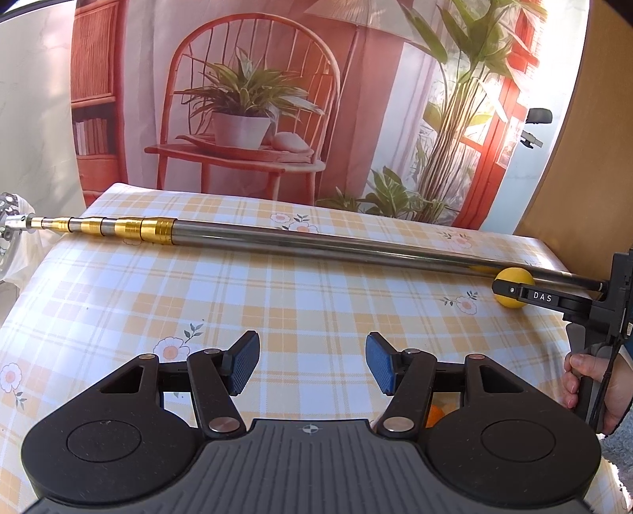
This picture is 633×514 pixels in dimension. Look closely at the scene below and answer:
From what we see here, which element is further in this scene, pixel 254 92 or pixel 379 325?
pixel 254 92

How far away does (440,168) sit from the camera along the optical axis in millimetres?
683

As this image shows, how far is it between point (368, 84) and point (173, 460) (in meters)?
0.704

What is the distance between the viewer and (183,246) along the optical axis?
316 mm

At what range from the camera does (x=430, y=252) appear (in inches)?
13.78

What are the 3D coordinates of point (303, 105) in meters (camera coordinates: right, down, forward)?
(-0.017, -0.366, 0.600)

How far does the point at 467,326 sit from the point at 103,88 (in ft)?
2.950

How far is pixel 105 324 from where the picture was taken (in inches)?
8.53

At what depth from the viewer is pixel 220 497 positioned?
0.038 meters

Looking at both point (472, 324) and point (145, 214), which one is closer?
point (472, 324)

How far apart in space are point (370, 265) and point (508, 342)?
0.197 metres

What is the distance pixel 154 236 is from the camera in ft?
0.984

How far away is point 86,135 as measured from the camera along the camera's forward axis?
22.83 inches

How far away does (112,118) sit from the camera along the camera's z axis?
56.6 centimetres

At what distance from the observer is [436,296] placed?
32.7 cm

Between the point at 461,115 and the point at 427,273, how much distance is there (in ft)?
1.622

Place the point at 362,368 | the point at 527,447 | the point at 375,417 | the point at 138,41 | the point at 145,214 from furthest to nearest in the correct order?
the point at 138,41
the point at 145,214
the point at 362,368
the point at 375,417
the point at 527,447

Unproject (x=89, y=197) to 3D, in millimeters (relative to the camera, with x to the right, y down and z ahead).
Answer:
(-679, -214, 705)

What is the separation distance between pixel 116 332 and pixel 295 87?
1.951ft

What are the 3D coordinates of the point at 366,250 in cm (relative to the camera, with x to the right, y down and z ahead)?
(6.5, -2.0, 33.8)

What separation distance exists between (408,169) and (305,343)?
0.603m

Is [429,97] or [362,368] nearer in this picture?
[362,368]

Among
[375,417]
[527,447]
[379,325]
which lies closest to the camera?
[527,447]
